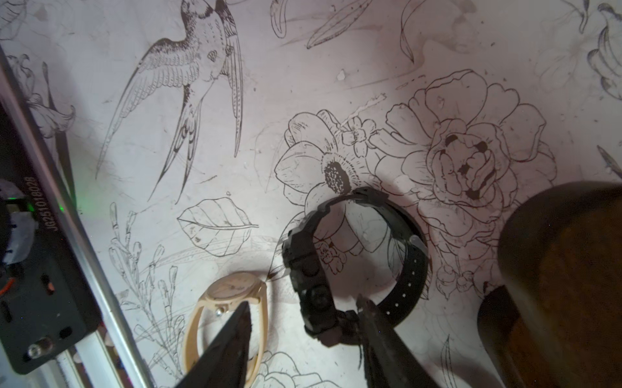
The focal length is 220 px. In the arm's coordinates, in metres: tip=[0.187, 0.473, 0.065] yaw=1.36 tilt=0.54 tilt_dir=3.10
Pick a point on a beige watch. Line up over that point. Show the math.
Beige watch: at (238, 287)
Spot straight below the gripper: (309, 303)
Gap right in the image ≈ -0.045 m
Gap up in the image ≈ -0.004 m
Image right, in the arm's axes = (cos(yaw), sin(yaw)) = (cos(1.36), sin(1.36)) = (0.209, 0.978)
Image up, in the arm's axes = (-sin(yaw), cos(yaw)) = (-0.978, 0.209)
Move = gap right · image right + gap up · image up = -0.045 · (0.209, 0.978) + (-0.004) · (-0.978, 0.209) = (-0.005, -0.045) m
Target = tip + move = (0.187, 0.473) + (-0.005, -0.045) = (0.182, 0.428) m
Length of the move = √((-0.005)² + (-0.045)²) = 0.045 m
Lined up before the move (within 0.02 m)? 0.045 ≥ 0.02, so no
